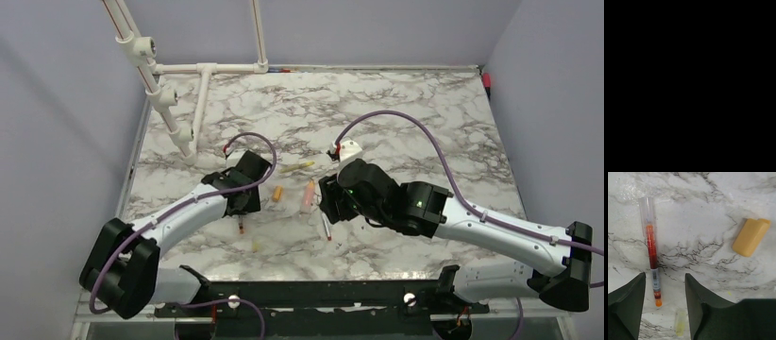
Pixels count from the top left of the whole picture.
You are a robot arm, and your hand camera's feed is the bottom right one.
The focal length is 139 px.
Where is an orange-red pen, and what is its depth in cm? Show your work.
Pixel: (652, 257)
Edge pixels: (645, 197), (661, 305)
Size in the image = √((661 − 645)² + (305 − 197)²) = 109 px
Physical size ≈ 14.2 cm
Depth = focal length × physical size ÷ size in the image = 139 × 14.2 ÷ 109 = 18.1 cm
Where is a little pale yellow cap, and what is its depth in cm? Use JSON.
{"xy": [680, 322], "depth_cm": 21.2}
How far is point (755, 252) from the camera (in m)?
0.17
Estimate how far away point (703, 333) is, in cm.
6.6
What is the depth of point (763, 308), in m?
0.03
